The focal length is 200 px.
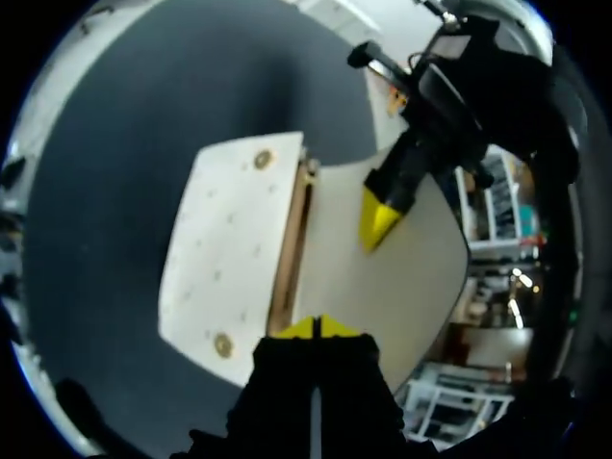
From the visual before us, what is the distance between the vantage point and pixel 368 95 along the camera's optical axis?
52.5 cm

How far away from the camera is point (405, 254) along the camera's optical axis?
117mm

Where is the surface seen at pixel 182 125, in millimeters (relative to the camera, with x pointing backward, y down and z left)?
(-207, -137, 162)

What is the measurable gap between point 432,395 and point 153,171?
386.1 centimetres

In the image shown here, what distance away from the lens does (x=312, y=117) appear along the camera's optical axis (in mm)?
356

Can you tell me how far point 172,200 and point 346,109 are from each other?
0.434 m

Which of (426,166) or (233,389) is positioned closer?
(426,166)

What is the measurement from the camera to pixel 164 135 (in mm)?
192

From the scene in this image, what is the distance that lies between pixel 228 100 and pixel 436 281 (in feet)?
1.092

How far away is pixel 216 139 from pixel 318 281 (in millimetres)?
225

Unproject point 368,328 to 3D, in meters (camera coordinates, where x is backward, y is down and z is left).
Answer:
(-0.122, 0.066, -0.041)

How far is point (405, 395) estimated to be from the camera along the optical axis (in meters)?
2.282

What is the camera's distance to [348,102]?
44.6 centimetres

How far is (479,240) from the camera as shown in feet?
6.526

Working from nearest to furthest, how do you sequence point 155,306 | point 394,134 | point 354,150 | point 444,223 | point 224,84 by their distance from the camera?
point 444,223, point 155,306, point 224,84, point 354,150, point 394,134

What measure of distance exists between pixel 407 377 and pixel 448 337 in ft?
14.359

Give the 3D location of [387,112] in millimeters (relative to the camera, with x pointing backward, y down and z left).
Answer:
(-2269, -1591, -1064)

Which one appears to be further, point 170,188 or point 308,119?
point 308,119

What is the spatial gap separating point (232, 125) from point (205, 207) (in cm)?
14.6

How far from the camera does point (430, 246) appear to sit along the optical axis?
4.06 inches

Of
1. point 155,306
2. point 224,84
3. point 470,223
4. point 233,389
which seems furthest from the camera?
point 470,223

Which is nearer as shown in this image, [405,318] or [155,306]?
[405,318]

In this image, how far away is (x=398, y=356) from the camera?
3.77 inches
